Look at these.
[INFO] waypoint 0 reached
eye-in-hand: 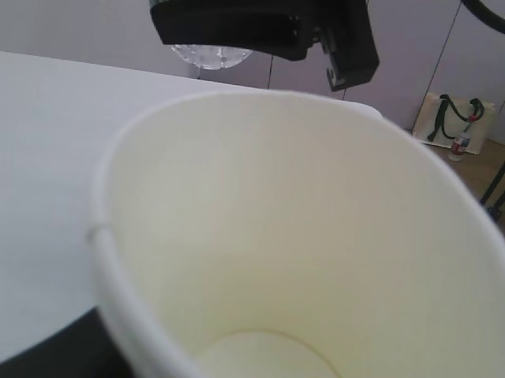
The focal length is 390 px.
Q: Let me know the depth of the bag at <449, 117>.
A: The bag at <449, 117> sits about 1.83m away.
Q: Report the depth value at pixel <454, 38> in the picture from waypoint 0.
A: It's roughly 1.65m from the lens.
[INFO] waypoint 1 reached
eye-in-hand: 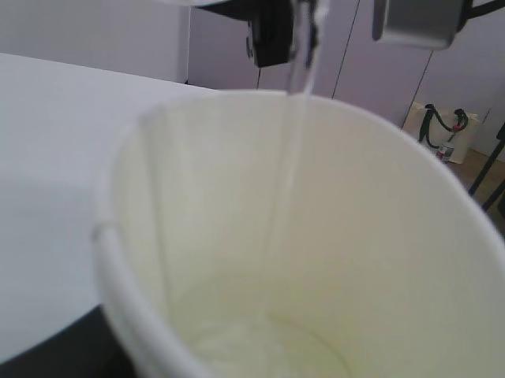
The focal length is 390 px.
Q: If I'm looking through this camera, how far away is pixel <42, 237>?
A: Roughly 0.24m from the viewpoint.
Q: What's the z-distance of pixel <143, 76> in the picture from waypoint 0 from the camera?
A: Looks like 0.47m.
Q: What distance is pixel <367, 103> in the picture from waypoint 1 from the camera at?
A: Maybe 1.85m.
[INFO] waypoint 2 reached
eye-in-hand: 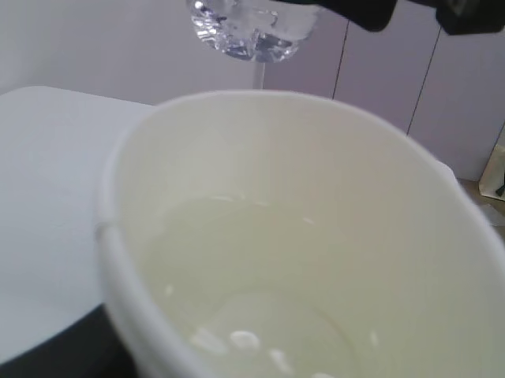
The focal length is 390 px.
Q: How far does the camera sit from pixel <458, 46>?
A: Close to 1.56m.
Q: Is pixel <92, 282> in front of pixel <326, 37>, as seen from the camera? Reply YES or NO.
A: YES
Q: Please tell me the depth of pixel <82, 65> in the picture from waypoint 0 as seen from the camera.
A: The camera is 0.47m from pixel <82, 65> in the picture from waypoint 0.
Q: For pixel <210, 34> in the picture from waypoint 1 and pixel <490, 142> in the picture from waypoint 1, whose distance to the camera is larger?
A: Pixel <490, 142> in the picture from waypoint 1 is deeper.
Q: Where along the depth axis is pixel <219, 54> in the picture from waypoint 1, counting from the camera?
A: Looks like 1.72m.
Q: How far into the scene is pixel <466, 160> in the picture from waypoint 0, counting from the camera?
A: Roughly 1.82m.
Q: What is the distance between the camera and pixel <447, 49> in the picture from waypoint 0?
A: About 1.68m from the camera.
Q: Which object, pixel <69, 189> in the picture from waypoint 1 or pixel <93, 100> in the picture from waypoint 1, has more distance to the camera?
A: Pixel <93, 100> in the picture from waypoint 1, it's more distant.
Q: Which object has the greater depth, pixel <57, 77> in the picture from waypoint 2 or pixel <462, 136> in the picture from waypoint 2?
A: Pixel <462, 136> in the picture from waypoint 2 sits farther back.
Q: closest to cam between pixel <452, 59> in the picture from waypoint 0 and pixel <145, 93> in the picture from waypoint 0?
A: Pixel <145, 93> in the picture from waypoint 0.
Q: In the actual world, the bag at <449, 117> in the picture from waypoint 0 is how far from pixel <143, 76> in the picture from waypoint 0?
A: 1.73m or so.
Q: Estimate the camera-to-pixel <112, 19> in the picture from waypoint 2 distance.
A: Roughly 0.65m from the viewpoint.
